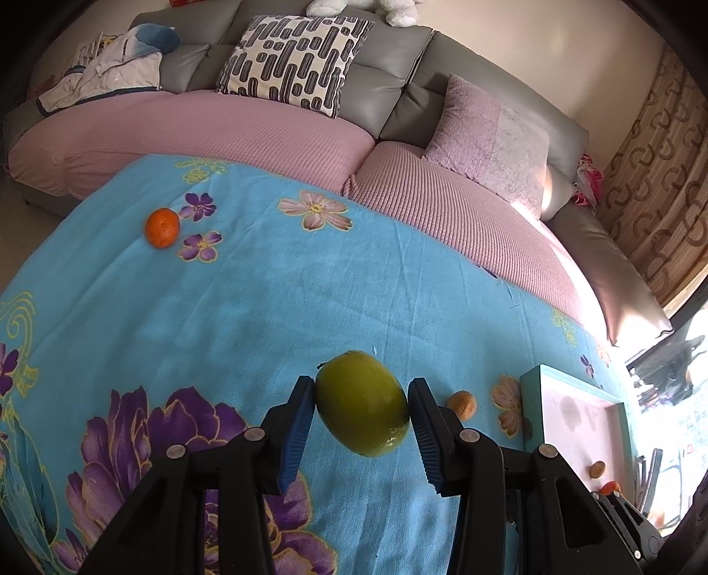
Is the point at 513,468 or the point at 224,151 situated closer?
the point at 513,468

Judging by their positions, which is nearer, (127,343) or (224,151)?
(127,343)

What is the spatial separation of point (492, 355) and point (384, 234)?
0.189 m

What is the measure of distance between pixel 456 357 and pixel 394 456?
119 mm

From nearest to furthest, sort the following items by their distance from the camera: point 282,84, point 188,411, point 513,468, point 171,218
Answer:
1. point 513,468
2. point 188,411
3. point 171,218
4. point 282,84

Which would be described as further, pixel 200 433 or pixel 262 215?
pixel 262 215

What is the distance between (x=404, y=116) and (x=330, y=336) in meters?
0.837

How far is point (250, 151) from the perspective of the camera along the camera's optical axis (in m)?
0.365

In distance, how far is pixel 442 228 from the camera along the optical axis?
0.418 metres

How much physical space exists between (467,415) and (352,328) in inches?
4.68

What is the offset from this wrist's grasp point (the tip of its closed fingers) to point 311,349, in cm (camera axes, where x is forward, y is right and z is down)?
(6.9, -3.5, -0.7)

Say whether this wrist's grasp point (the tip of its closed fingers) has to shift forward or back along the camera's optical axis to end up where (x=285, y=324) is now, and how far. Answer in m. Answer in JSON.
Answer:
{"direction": "forward", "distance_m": 0.072}

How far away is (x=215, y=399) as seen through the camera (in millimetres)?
150

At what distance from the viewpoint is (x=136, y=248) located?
0.181 metres

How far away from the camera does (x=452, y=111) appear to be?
23.22 inches

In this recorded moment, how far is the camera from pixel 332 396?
0.349 ft

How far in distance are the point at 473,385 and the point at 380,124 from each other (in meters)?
0.850

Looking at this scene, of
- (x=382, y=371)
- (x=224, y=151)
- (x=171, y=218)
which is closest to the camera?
(x=382, y=371)

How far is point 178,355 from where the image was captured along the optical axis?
0.155 meters

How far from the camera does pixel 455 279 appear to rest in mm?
319

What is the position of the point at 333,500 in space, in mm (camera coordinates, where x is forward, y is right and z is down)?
(138, -15, 116)

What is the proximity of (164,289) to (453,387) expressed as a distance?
10.22 inches

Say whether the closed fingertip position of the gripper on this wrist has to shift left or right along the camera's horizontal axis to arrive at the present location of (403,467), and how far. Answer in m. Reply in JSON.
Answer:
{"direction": "right", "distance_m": 0.032}

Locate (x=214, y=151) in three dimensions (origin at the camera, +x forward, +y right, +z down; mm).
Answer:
(343, -237, -265)

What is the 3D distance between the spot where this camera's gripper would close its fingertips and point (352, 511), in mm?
91

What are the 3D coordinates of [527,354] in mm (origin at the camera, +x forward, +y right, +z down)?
(292, 212, 54)

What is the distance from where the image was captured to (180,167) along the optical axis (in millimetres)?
261
